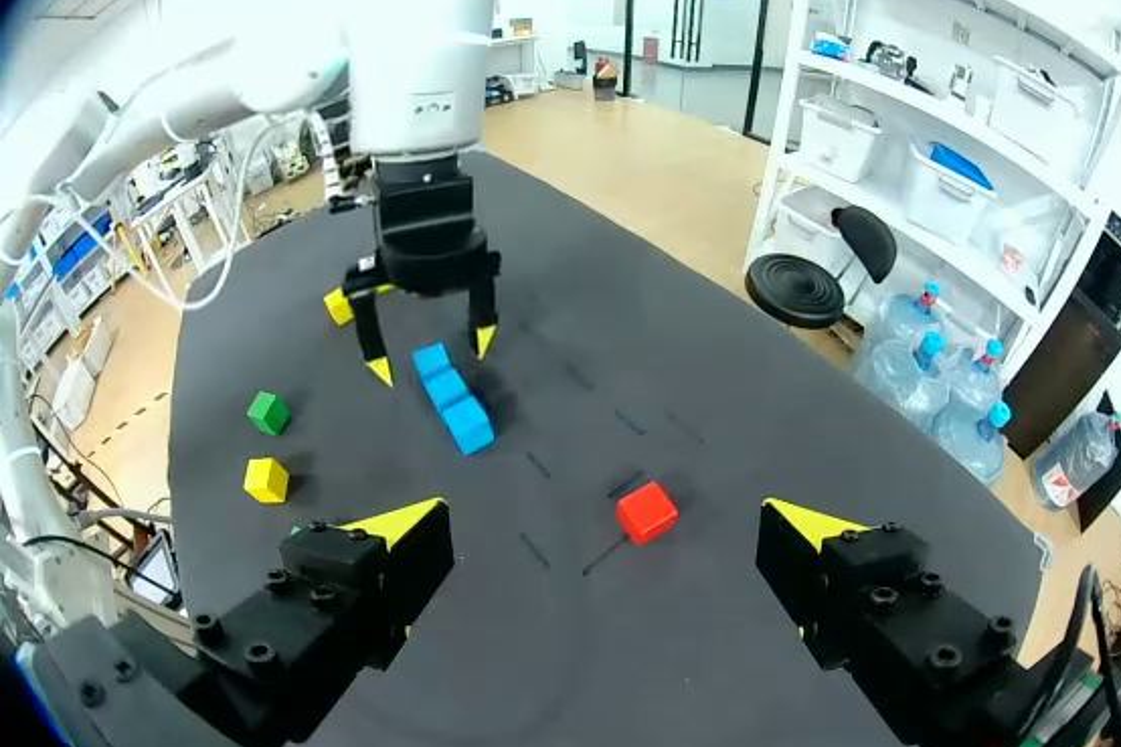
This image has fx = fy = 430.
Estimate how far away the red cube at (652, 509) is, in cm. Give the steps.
Real span ≈ 3.5 cm
Edges: (624, 526), (668, 500)
Apparent span = √((668 − 624)² + (526 − 500)²) = 51 px
Depth = focal length × real span ÷ apparent span = 430 × 3.5 ÷ 51 = 29.5 cm
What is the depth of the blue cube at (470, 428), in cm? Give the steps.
Real span ≈ 4.3 cm
Edges: (457, 402), (481, 449)
Apparent span = √((481 − 457)² + (449 − 402)²) = 53 px
Depth = focal length × real span ÷ apparent span = 430 × 4.3 ÷ 53 = 34.9 cm
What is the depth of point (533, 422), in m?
0.361
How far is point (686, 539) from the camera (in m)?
0.292
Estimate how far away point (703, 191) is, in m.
2.303
